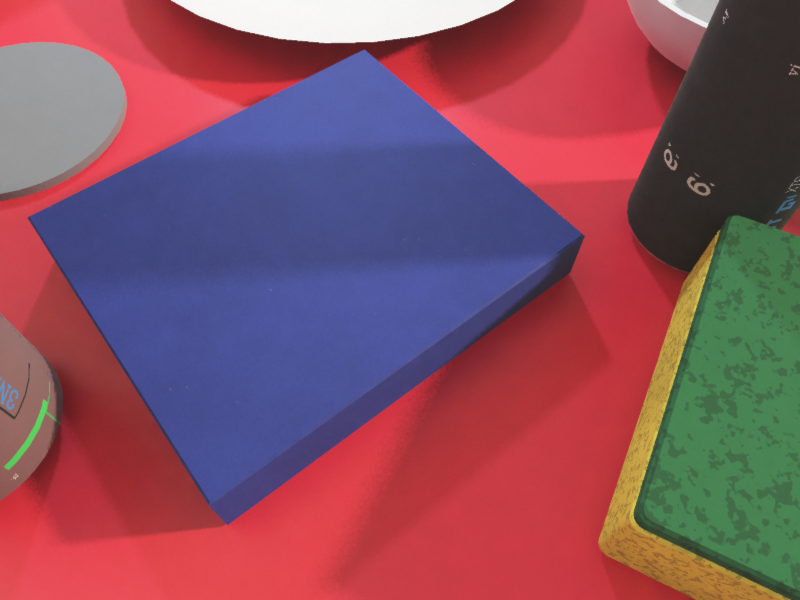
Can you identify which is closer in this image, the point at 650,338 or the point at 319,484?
the point at 319,484

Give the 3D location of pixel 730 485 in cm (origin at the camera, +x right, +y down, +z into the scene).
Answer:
(8.3, 4.7, 16.4)

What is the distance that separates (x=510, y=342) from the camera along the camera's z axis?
231 millimetres

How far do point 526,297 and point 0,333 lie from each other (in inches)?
6.48

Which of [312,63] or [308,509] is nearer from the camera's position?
[308,509]

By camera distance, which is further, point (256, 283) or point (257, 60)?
point (257, 60)

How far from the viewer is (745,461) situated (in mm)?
167

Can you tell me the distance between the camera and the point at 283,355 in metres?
0.201

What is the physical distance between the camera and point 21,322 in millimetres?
234

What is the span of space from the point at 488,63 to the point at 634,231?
116 mm

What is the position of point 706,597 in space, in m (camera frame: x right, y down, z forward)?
(0.085, 0.082, 0.180)

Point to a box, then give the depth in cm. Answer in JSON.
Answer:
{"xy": [301, 270], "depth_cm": 21.7}

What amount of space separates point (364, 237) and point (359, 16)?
0.147m

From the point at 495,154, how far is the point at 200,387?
15.8cm

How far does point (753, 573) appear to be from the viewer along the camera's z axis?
15.3 centimetres

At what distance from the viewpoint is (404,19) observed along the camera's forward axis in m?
0.307

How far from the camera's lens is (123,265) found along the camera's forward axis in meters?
0.218

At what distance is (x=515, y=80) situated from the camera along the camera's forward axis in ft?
0.998
